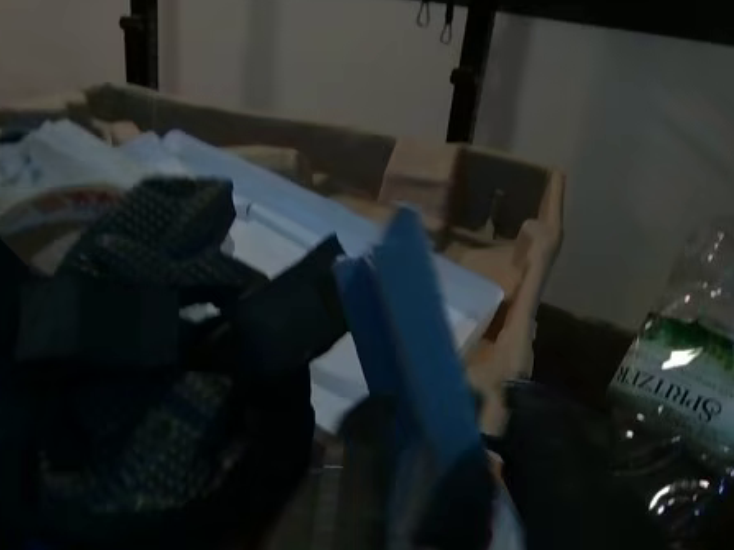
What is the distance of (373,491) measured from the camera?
79 mm

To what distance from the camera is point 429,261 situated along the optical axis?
0.102m

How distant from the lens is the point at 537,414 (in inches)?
3.54

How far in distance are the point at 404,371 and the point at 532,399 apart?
1.9cm

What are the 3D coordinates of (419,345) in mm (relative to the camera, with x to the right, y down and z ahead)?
(8, 10, 97)

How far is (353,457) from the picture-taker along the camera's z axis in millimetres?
85

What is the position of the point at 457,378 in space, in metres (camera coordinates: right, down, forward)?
(0.013, 0.015, 0.096)

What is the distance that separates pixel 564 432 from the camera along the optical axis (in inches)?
3.34

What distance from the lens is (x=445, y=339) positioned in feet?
0.322

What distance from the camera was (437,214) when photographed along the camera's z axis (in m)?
0.358

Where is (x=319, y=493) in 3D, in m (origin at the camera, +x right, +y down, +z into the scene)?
(-0.006, 0.026, 0.078)

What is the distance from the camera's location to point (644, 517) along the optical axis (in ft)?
0.243

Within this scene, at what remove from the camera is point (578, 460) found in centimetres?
8.0
